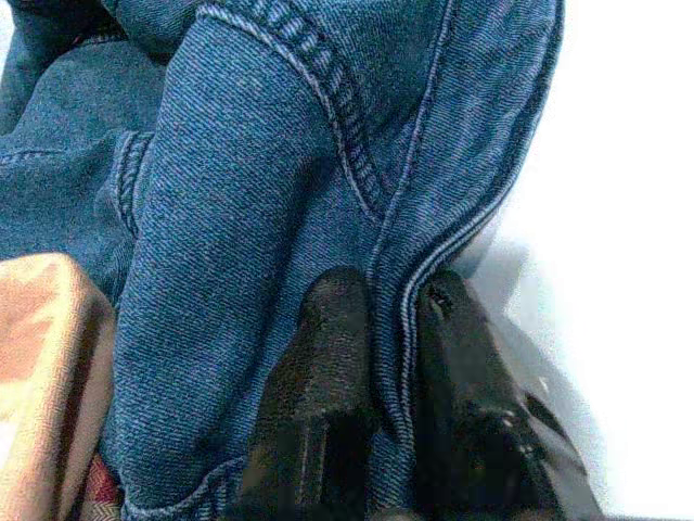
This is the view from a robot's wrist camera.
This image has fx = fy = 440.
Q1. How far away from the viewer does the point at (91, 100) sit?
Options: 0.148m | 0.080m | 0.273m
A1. 0.148m

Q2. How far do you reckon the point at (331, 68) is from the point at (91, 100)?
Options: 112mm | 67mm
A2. 112mm

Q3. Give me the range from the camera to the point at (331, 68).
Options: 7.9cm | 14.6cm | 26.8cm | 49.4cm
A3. 7.9cm

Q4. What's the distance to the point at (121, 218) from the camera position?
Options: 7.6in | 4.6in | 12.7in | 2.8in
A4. 4.6in

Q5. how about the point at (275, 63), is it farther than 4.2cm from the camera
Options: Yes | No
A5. Yes

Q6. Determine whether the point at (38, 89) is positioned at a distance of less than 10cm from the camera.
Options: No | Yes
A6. No

